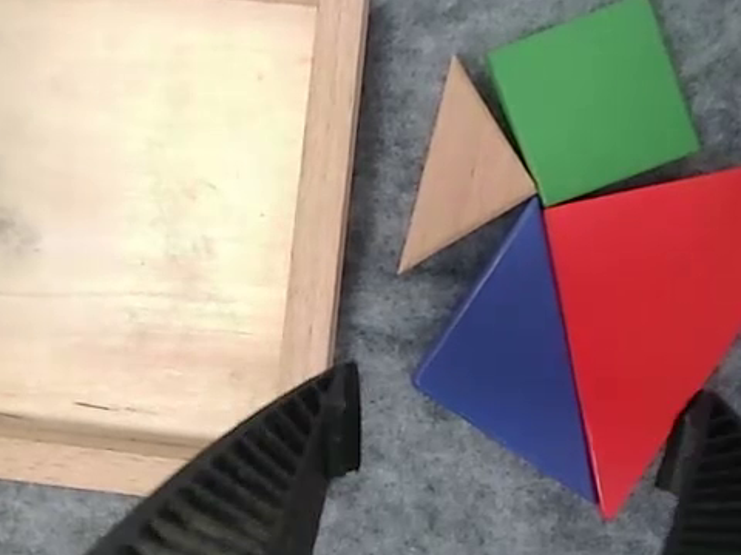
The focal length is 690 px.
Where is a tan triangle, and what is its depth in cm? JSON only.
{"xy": [459, 178], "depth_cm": 15.1}
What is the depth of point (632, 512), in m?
0.158
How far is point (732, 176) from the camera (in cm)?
14.7
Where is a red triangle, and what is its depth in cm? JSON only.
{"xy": [675, 293], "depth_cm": 14.8}
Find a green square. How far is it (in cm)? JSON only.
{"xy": [590, 96], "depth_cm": 14.8}
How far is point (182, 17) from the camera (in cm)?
15.8
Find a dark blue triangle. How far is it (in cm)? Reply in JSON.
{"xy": [519, 355], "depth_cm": 14.9}
